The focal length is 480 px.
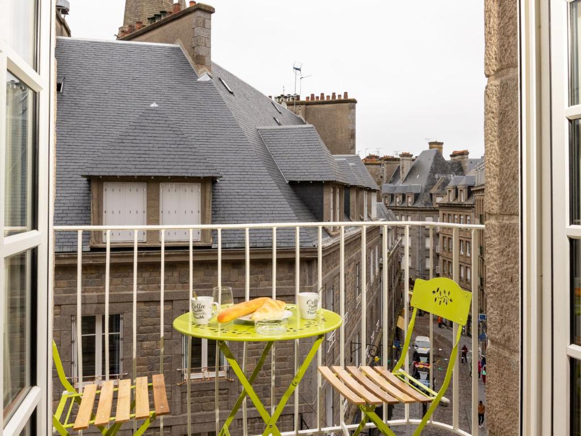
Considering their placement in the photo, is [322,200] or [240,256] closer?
[240,256]

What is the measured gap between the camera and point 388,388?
2.48 metres

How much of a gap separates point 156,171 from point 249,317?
7.48m

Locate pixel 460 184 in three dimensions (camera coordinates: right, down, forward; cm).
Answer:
(1290, -255, 3659)

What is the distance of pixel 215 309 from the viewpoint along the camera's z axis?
8.30 ft

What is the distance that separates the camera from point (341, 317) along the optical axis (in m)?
2.68

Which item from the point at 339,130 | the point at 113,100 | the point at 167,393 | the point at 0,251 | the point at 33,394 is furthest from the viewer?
the point at 339,130

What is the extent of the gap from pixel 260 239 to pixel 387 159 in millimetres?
42056

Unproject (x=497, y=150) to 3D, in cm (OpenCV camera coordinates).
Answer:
(84, -27, 195)

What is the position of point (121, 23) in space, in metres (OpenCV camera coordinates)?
(-7.98, -9.15, 22.78)

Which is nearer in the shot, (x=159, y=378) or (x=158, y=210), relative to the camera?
(x=159, y=378)

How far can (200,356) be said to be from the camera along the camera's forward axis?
9.20 m

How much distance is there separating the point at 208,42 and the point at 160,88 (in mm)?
2183

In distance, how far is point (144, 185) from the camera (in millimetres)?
9547

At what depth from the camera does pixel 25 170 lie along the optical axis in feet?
4.97

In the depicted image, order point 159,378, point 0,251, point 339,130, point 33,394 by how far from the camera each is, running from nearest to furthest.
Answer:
point 0,251 < point 33,394 < point 159,378 < point 339,130

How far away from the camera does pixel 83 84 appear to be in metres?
12.2

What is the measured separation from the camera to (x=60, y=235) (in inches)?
363

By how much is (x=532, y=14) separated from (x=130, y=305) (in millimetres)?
8702

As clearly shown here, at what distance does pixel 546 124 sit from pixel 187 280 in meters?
8.38

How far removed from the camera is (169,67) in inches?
528

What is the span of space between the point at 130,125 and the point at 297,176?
14.6ft

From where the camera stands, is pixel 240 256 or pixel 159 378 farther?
pixel 240 256
